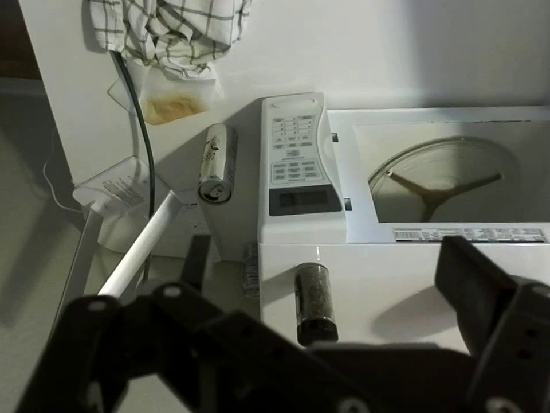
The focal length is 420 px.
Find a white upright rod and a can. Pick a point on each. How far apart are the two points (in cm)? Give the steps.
White upright rod: pixel (142, 246), depth ~ 66.0 cm
Can: pixel (219, 163), depth ~ 65.9 cm
Difference in the image plane ~ 17.8 cm
Depth difference = 66.0 - 65.9 = 0.1 cm
Distance = sqrt(difference in the image plane**2 + depth difference**2) = sqrt(17.8**2 + 0.1**2) = 17.8 cm
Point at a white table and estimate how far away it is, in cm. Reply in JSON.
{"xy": [332, 51], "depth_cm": 63.9}
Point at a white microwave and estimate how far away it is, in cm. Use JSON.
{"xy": [300, 227], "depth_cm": 47.3}
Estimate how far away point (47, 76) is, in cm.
68.9
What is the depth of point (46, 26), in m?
0.630
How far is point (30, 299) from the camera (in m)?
0.908
